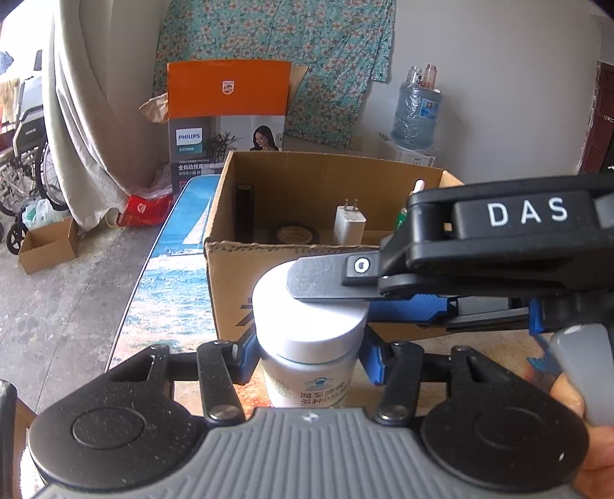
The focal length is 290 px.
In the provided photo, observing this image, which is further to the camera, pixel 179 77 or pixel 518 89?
pixel 518 89

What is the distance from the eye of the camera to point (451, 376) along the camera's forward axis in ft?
0.254

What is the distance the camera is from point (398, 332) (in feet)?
0.827

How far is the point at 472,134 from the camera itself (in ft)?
5.447

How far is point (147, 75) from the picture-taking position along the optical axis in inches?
45.80

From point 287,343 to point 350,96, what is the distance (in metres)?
1.758

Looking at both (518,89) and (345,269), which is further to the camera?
(518,89)

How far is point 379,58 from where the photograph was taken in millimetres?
1365

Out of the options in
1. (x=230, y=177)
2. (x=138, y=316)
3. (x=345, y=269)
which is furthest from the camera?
(x=230, y=177)

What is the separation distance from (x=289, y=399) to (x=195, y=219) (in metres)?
0.354

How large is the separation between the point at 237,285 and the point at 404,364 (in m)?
0.128

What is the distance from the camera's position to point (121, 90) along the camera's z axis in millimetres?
935

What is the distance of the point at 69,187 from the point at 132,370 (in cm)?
141.2

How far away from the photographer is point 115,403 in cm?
5.4

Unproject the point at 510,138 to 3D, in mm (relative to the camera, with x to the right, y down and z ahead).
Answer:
(1567, -958, 1667)

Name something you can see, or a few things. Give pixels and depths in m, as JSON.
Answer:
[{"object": "white jar", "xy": [307, 346], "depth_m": 0.102}, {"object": "desk", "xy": [500, 349], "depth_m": 0.265}, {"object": "cardboard box", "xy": [238, 276], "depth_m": 0.180}]

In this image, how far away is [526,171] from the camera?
1827mm

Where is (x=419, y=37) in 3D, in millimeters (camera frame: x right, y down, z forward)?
(685, -1390, 1271)
